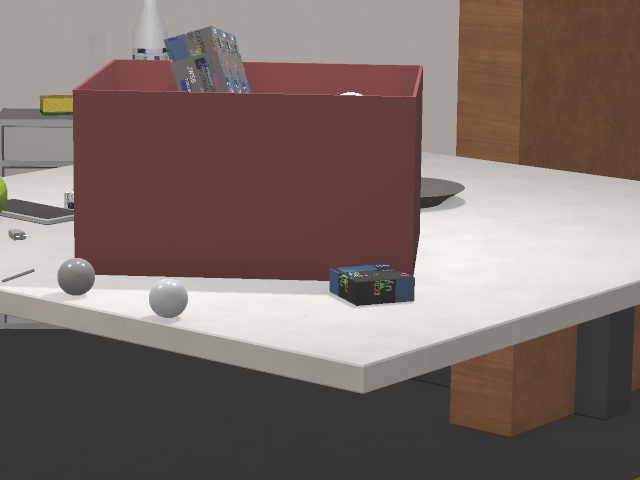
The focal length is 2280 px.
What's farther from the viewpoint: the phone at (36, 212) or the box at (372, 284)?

Probably the phone.

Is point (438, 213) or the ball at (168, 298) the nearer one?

Closer: the ball at (168, 298)

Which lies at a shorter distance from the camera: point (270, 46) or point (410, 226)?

That would be point (410, 226).

